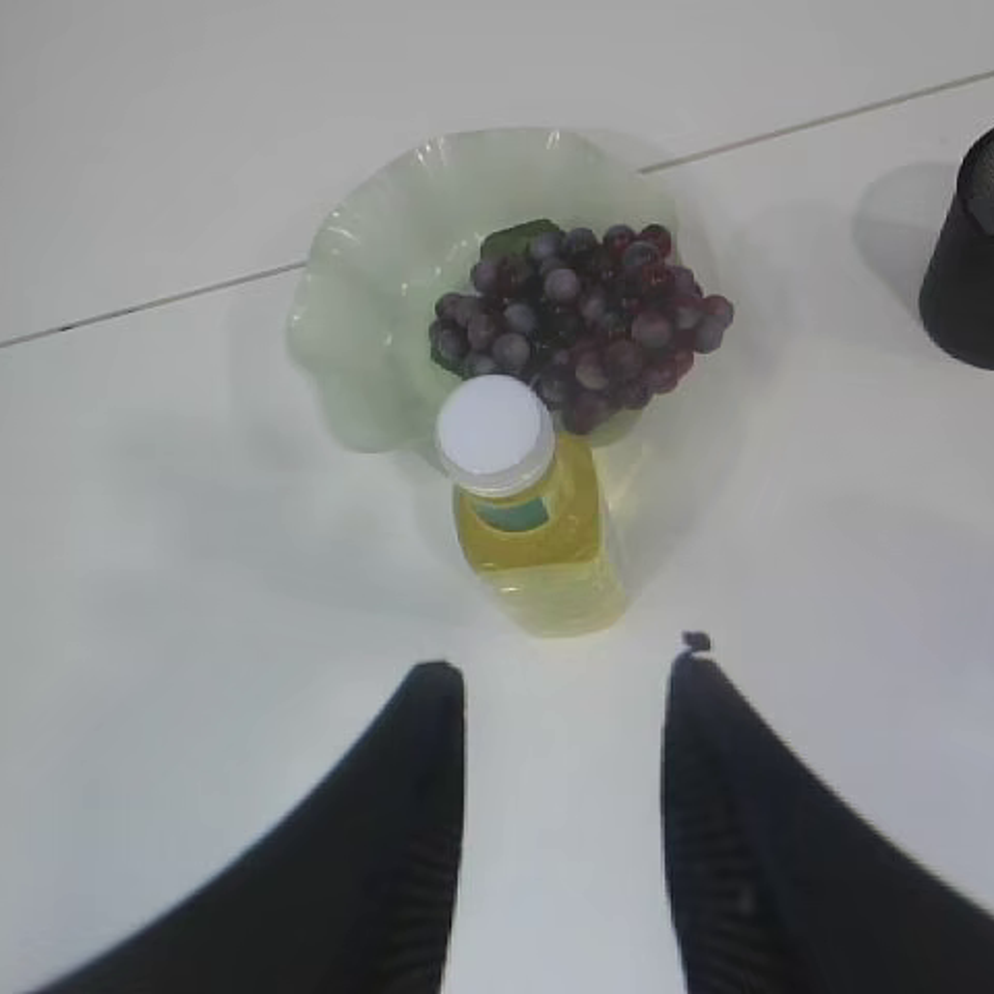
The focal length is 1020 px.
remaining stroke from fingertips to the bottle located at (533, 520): 25.8 centimeters
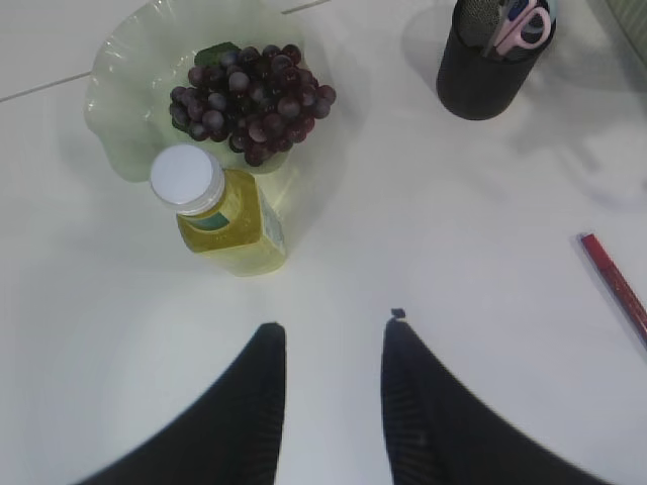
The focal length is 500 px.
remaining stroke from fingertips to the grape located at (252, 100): 36.2 centimeters
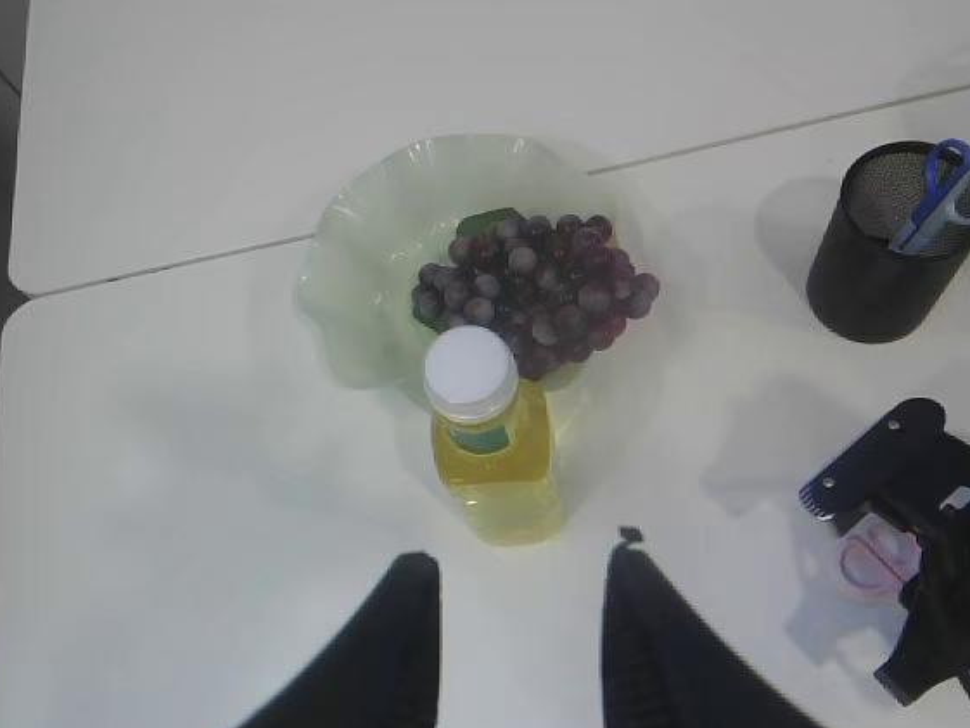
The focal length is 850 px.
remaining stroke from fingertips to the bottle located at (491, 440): 26.6 centimeters
